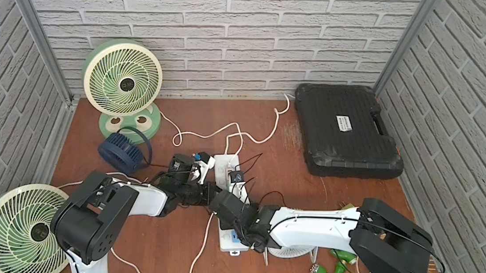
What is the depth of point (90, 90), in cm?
90.5
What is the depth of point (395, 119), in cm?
112.5
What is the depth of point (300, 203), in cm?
95.2
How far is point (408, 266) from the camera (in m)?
0.461
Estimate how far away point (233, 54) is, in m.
1.115
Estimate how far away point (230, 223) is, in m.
0.698
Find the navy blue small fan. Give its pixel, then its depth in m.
(120, 154), 0.923 m
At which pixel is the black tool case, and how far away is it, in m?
(345, 133), 1.037 m
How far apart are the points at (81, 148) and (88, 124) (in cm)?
10.7
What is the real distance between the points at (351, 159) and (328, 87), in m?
0.324
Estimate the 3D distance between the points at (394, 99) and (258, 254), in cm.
75.0
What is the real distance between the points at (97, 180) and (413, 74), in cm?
102.2
